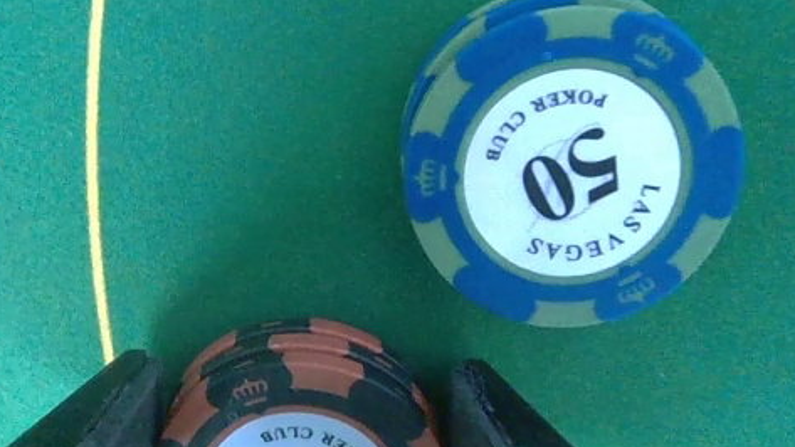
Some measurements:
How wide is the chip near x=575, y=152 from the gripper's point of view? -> 4.0 centimetres.
